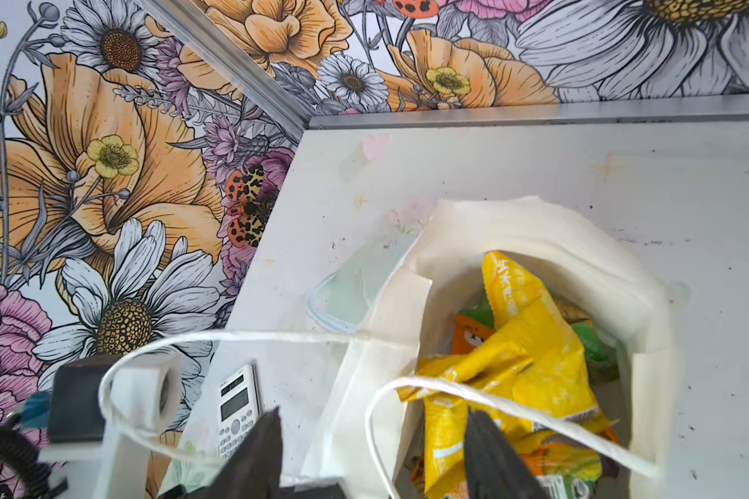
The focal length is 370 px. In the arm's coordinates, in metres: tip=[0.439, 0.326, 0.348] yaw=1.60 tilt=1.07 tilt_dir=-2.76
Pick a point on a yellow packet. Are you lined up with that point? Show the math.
Yellow packet: pixel (532, 361)
Where the gripper would land if lowered vertically: (521, 434)
Gap right in the image ≈ 0.018 m
Gap up in the image ≈ 0.031 m
Image right, in the arm's axes = (cos(yaw), sin(yaw)) = (cos(1.60), sin(1.60)) = (-0.029, 1.000)
Image up, in the arm's axes = (-sin(yaw), cos(yaw)) = (-1.000, -0.029)
Move = gap right × image right + gap up × image up = 0.018 × (-0.029, 1.000) + 0.031 × (-1.000, -0.029) = (-0.032, 0.017) m
New position = tip + move = (0.439, 0.326) + (-0.032, 0.017) = (0.407, 0.343) m
Distance to move = √((-0.032)² + 0.017²) = 0.036 m
Lined up (within 0.02 m)? 0.036 ≥ 0.02, so no
